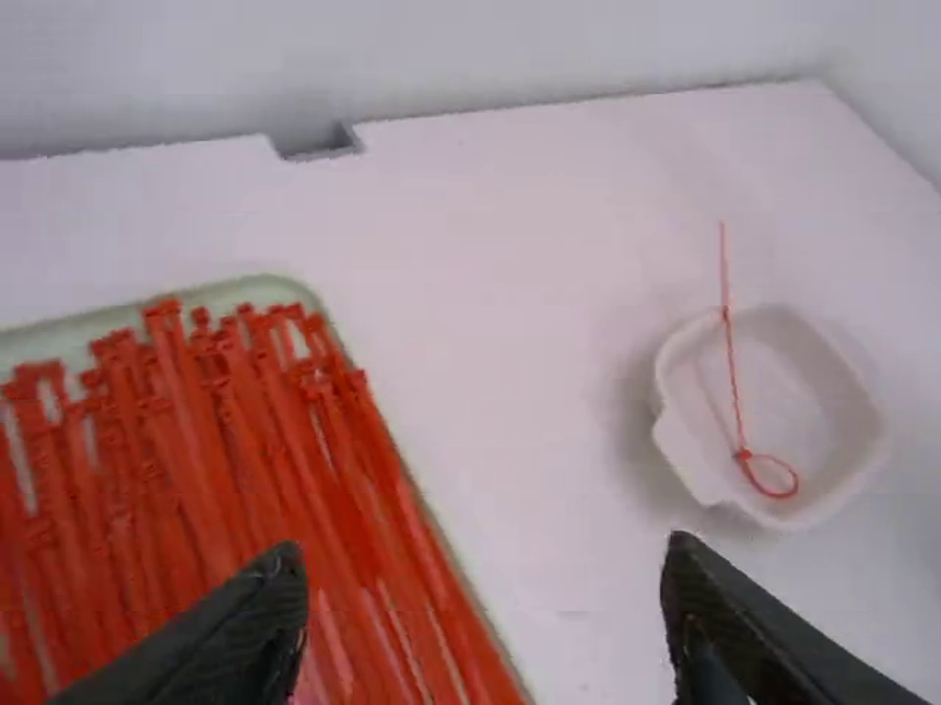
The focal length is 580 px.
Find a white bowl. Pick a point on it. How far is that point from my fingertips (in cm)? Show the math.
Where the fingertips would meet: at (486, 566), depth ~ 9.5 cm
White bowl: at (812, 414), depth ~ 44.6 cm
Ahead = object depth - fingertip depth = 44.6 - 9.5 = 35.1 cm
Right of the fingertips ~ 25.7 cm
Down from the fingertips ~ 1.0 cm
Straight-line distance = sqrt(ahead**2 + right**2 + down**2) = sqrt(35.1**2 + 25.7**2 + 1.0**2) = 43.5 cm
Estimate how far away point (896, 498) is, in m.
0.434
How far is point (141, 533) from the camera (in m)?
0.250
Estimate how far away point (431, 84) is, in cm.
48.4
